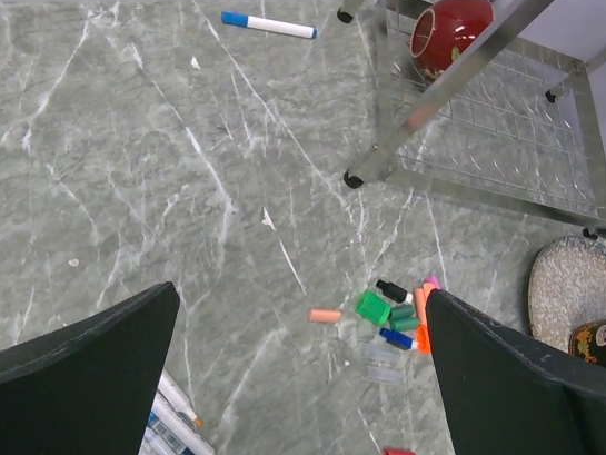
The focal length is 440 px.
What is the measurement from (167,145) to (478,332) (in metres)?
0.39

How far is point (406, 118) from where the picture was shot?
410 mm

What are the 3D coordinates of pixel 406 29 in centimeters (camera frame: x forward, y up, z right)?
(61.9, 28.0, 14.7)

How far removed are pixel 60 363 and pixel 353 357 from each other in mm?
360

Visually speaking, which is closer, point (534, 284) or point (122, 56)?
point (122, 56)

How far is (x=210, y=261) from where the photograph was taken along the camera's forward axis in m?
0.40

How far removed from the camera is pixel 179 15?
0.51 metres

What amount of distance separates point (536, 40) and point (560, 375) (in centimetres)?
89.4

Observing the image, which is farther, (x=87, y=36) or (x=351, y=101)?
(x=351, y=101)

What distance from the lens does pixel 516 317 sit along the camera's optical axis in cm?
51.6

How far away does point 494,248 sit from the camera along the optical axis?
54.9 cm

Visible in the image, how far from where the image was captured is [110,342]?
0.10 meters

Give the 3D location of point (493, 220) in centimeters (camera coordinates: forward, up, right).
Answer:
(56.9, 0.9, 25.3)

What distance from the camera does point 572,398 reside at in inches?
2.43

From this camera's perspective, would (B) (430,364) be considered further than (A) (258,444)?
Yes

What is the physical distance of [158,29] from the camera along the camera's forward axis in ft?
1.60

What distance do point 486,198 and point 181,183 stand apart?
1.186 ft

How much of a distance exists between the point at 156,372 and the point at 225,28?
48.4cm

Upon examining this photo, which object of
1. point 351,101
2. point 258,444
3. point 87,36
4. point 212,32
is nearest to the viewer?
point 258,444

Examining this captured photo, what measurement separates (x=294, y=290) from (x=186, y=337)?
0.361 ft

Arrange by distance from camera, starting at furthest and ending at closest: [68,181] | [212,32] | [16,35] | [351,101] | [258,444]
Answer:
1. [351,101]
2. [212,32]
3. [16,35]
4. [68,181]
5. [258,444]

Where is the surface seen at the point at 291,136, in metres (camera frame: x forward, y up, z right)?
(0.498, 0.103, -0.012)

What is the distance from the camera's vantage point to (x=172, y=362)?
0.36 metres
